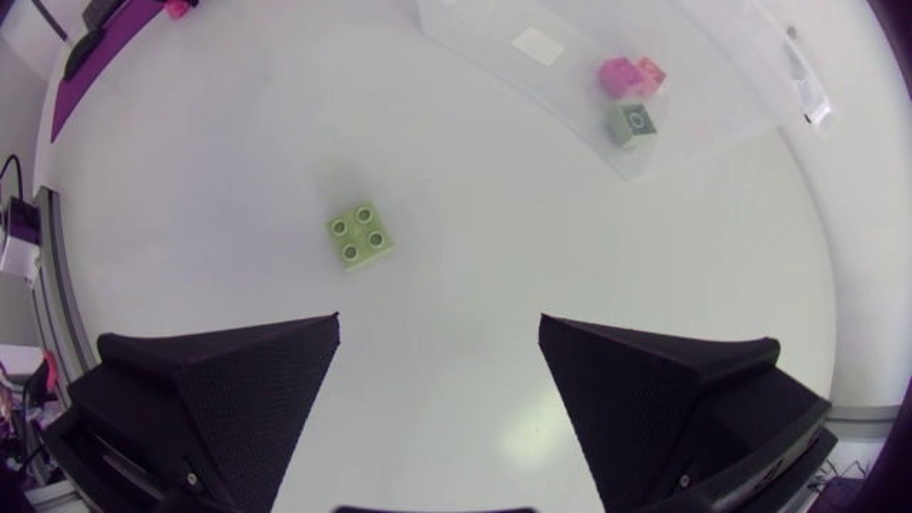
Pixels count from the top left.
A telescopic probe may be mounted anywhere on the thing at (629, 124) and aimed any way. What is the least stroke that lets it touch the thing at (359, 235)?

0.186 m

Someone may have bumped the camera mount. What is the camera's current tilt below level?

79 degrees

